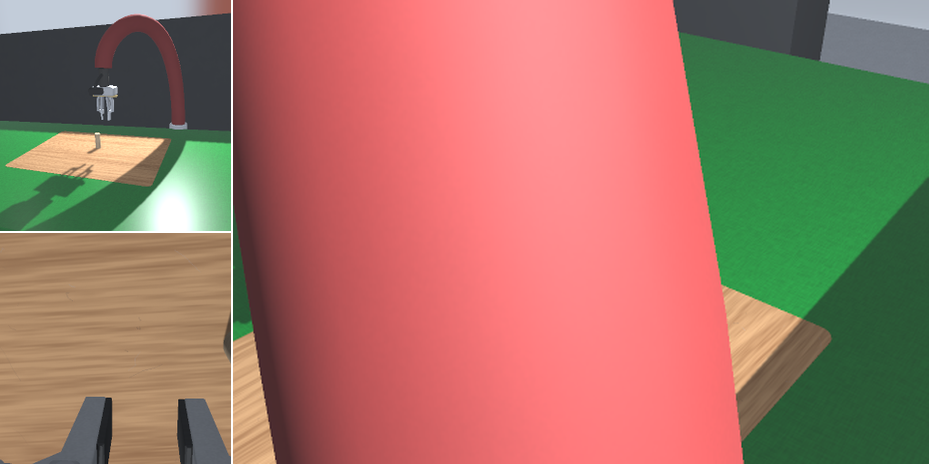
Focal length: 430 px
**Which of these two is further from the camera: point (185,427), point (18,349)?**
Between point (185,427) and point (18,349), the one lying at greater depth is point (18,349).

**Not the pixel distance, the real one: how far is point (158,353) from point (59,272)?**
A string stretched from point (158,353) to point (59,272) would measure 80 mm.

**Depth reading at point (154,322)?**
The distance from the camera to point (154,322) is 268 mm.

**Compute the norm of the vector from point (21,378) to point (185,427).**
The real-world distance between point (21,378) and point (185,427) is approximately 191 mm.

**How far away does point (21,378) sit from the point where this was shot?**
Point (21,378) is at a depth of 286 mm.

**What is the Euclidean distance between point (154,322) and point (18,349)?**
The actual distance between point (154,322) and point (18,349) is close to 89 mm.

